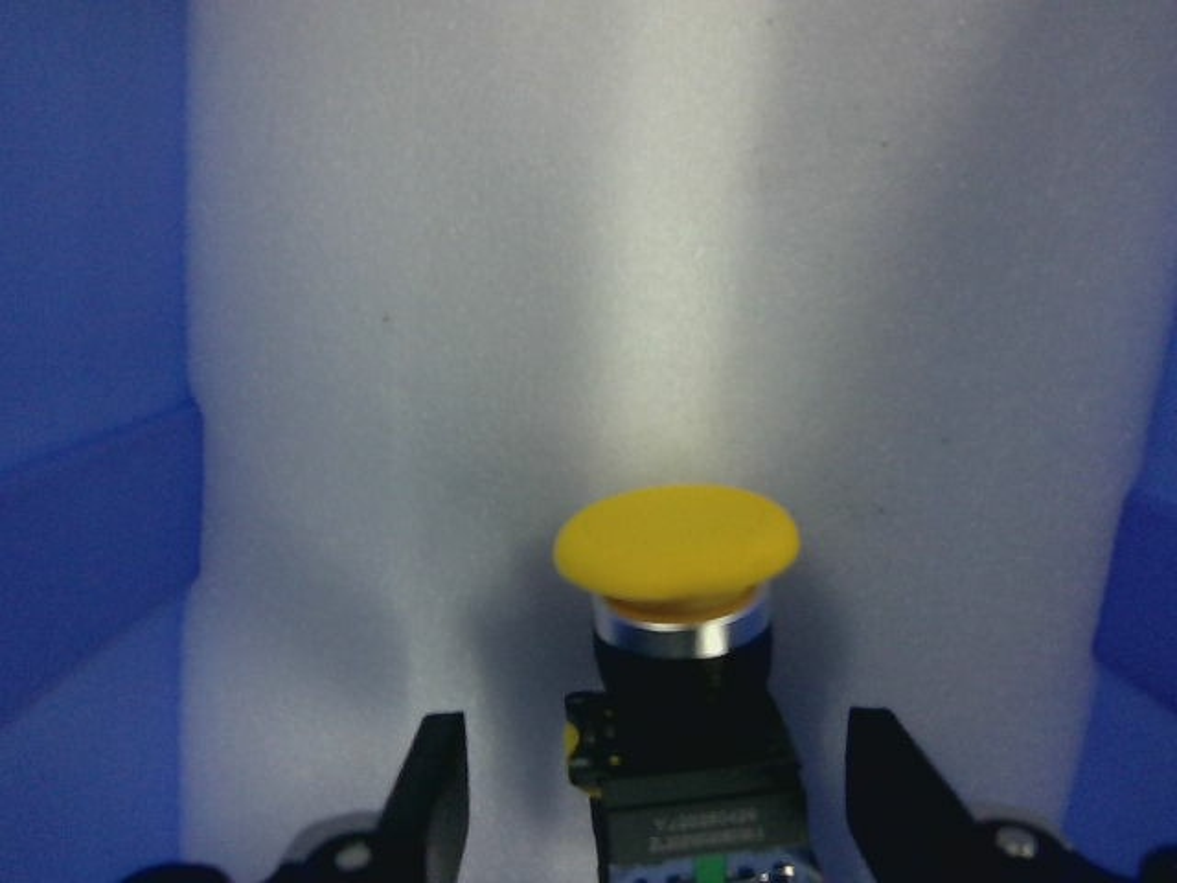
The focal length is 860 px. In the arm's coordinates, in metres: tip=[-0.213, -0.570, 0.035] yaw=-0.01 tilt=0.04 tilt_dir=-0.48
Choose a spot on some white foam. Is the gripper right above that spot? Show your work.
White foam: pixel (534, 258)
Where the gripper would land: (655, 749)
Offset right in the picture ≈ -0.020 m
Offset up in the picture ≈ 0.091 m
Picture right, in the arm's axes = (cos(yaw), sin(yaw)) = (cos(-0.01), sin(-0.01)) = (1.000, -0.010)
Picture up, in the arm's axes = (-sin(yaw), cos(yaw)) = (0.010, 1.000)
Move = offset right × picture right + offset up × picture up = -0.020 × (1.000, -0.010) + 0.091 × (0.010, 1.000) = (-0.019, 0.091) m
New position = tip + move = (-0.213, -0.570) + (-0.019, 0.091) = (-0.232, -0.479) m
Length of the move = √((-0.019)² + 0.091²) = 0.093 m
Lined up (within 0.02 m)? 0.093 ≥ 0.02, so no
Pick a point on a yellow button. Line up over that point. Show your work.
Yellow button: pixel (681, 550)
Where the gripper would land: (655, 749)
Offset right in the picture ≈ 0.003 m
Offset up in the picture ≈ 0.043 m
Picture right, in the arm's axes = (cos(yaw), sin(yaw)) = (cos(-0.01), sin(-0.01)) = (1.000, -0.010)
Picture up, in the arm's axes = (-sin(yaw), cos(yaw)) = (0.010, 1.000)
Move = offset right × picture right + offset up × picture up = 0.003 × (1.000, -0.010) + 0.043 × (0.010, 1.000) = (0.003, 0.043) m
New position = tip + move = (-0.213, -0.570) + (0.003, 0.043) = (-0.210, -0.527) m
Length of the move = √(0.003² + 0.043²) = 0.043 m
Lined up already (within 0.02 m)? 0.043 ≥ 0.02, so no
